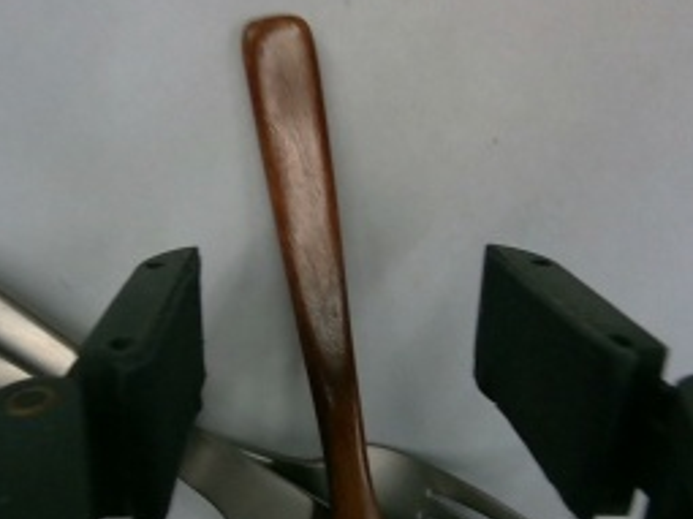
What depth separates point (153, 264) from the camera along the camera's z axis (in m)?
0.092

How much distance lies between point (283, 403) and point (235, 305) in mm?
26

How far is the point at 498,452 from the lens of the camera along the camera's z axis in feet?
0.483

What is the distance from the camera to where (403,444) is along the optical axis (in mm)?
143

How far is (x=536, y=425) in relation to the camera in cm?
9.1

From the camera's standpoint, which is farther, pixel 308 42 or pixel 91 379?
pixel 308 42

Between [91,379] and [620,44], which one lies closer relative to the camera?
[91,379]

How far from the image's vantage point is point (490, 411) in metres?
0.146

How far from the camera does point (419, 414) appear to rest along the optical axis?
0.469ft

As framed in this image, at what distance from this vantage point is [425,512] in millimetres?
140

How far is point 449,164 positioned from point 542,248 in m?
0.030

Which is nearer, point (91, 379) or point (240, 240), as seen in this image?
point (91, 379)

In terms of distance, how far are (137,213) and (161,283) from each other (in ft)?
0.162

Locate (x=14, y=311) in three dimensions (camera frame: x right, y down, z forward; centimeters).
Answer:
(-7.1, 1.1, 11.9)

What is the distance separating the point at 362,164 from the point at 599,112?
59 millimetres

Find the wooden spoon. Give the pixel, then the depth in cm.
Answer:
(303, 221), 13.0 cm

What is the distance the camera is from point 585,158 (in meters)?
0.146

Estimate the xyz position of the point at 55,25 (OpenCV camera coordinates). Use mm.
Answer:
(-63, -51, 122)
